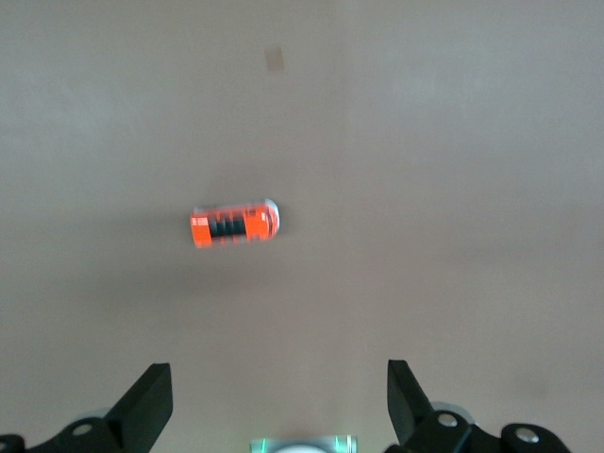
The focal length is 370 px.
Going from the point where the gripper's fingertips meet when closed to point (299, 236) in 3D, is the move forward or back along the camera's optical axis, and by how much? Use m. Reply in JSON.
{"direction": "forward", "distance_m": 0.402}

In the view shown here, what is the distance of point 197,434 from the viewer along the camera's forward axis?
0.663 m

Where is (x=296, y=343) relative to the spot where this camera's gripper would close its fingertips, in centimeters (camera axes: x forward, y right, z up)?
(45.0, -0.3, -12.7)

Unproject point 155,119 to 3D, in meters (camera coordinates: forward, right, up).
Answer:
(0.520, -0.214, 0.159)

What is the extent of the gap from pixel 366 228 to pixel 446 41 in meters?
0.282

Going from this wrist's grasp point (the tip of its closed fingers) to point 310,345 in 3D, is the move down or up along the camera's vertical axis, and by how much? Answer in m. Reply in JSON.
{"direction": "down", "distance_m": 0.132}

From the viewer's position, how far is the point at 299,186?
1.790 feet

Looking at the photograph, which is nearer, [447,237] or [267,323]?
[447,237]

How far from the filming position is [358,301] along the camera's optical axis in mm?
594

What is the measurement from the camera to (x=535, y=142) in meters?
0.529

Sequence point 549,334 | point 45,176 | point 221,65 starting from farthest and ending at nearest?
point 549,334, point 45,176, point 221,65

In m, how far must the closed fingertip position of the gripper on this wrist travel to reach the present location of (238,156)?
0.416

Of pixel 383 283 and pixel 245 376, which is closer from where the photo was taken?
pixel 383 283

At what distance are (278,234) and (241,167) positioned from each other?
116 millimetres

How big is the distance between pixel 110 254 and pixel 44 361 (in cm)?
23.9

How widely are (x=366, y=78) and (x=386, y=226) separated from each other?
0.709 feet

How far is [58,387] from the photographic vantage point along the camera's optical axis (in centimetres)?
63.4

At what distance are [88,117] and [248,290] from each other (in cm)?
34.5

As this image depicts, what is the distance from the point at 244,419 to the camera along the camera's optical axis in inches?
25.78

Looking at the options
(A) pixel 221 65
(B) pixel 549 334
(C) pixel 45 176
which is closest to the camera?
(A) pixel 221 65

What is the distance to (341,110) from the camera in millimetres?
517

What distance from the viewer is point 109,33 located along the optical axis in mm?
489

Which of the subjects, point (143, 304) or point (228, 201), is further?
point (143, 304)

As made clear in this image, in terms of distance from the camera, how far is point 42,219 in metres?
0.556

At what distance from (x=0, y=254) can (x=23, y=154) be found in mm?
167

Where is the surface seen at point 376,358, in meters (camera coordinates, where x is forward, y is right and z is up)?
(0.622, 0.121, -0.218)

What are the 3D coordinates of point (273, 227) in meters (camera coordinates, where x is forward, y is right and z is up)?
(0.528, -0.046, 0.004)
